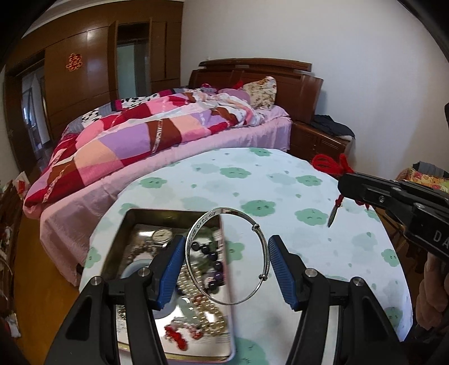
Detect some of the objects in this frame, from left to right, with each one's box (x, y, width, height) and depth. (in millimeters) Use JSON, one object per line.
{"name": "colorful patchwork blanket", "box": [24, 90, 240, 117], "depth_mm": 649}
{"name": "pearl necklace", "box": [177, 264, 49, 72], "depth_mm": 166}
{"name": "wooden bed", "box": [189, 58, 134, 65], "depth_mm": 1303}
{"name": "dark bead bracelet", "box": [191, 241, 33, 52], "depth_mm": 189}
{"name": "floral pillow", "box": [242, 76, 35, 34], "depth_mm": 1419}
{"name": "brown wooden nightstand", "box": [288, 121, 66, 41], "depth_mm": 1343}
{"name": "dark folded clothing", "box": [310, 115, 45, 24], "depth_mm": 1283}
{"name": "red string ornament", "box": [311, 154, 59, 56], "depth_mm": 122}

